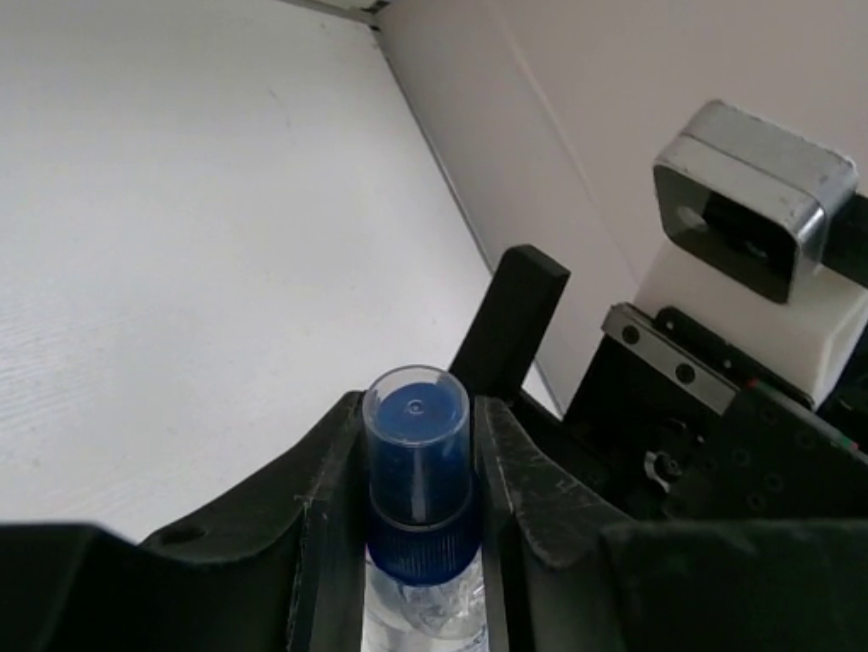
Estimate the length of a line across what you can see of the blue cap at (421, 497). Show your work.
True size ≈ 4.1 cm
Edge pixels: (417, 366), (425, 582)
Apparent size = sqrt((425 - 417)^2 + (582 - 366)^2) = 216 px
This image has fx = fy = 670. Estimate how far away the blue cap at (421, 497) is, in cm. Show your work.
Distance from the camera = focal length * true size / apparent size = 670 * 4.1 / 216 = 12.7 cm
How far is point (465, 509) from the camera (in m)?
0.123
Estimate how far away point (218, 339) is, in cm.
48.2
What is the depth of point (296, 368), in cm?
53.5
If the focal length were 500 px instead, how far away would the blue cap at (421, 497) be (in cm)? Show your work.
Distance from the camera = focal length * true size / apparent size = 500 * 4.1 / 216 = 9.5 cm
